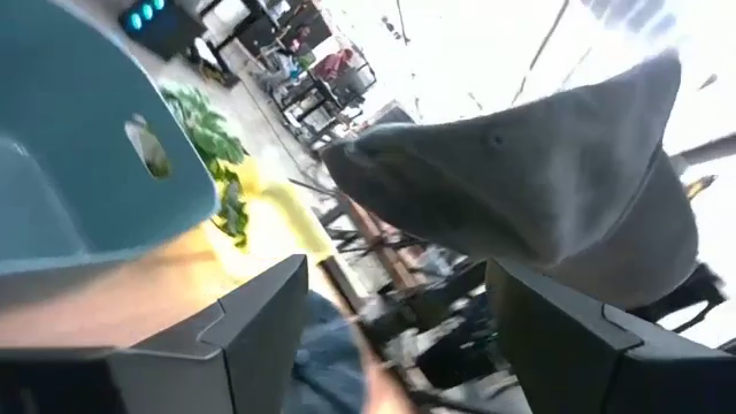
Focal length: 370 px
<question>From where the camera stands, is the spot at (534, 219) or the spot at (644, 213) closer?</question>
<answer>The spot at (534, 219)</answer>
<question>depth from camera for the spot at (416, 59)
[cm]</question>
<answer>~488.0 cm</answer>
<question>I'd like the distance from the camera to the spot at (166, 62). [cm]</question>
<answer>~356.2 cm</answer>
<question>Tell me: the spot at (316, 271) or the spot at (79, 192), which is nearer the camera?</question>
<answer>The spot at (79, 192)</answer>
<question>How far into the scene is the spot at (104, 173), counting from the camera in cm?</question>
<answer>~30.6 cm</answer>
